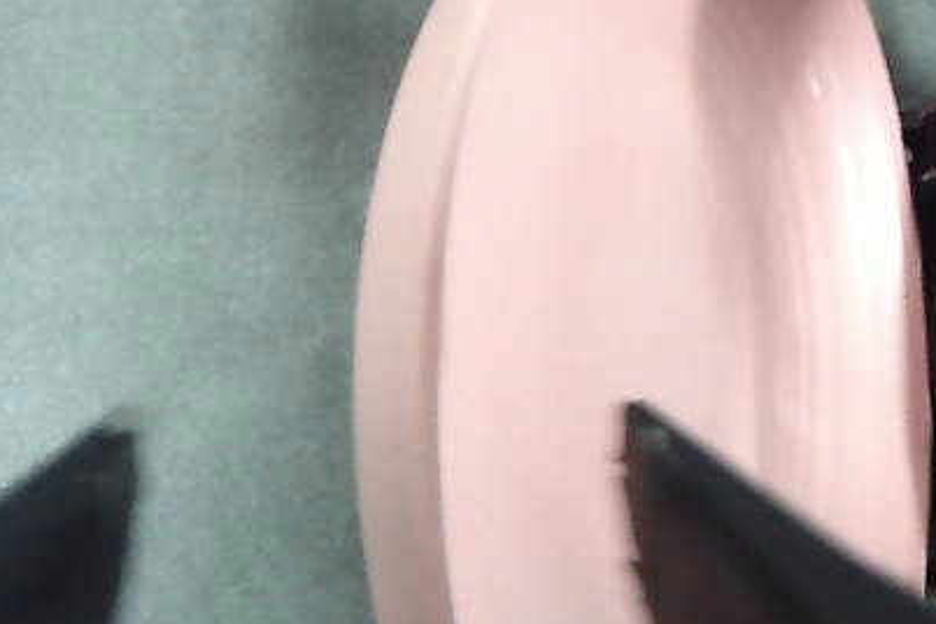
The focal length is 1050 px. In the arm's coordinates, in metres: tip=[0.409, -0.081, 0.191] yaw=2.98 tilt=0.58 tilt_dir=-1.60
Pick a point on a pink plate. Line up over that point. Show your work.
Pink plate: at (639, 189)
Where the gripper would land: (389, 439)
Gap right in the picture ≈ 0.046 m
Gap up in the picture ≈ 0.049 m
Picture right, in the arm's axes = (cos(yaw), sin(yaw)) = (cos(2.98), sin(2.98)) = (-0.987, 0.161)
Picture up, in the arm's axes = (-sin(yaw), cos(yaw)) = (-0.161, -0.987)
Move = gap right × picture right + gap up × picture up = 0.046 × (-0.987, 0.161) + 0.049 × (-0.161, -0.987) = (-0.053, -0.041) m
Goal = tip + move = (0.409, -0.081) + (-0.053, -0.041) = (0.356, -0.122) m
Length of the move = √((-0.053)² + (-0.041)²) = 0.067 m
Lined up to begin with (within 0.02 m)? 0.067 ≥ 0.02, so no
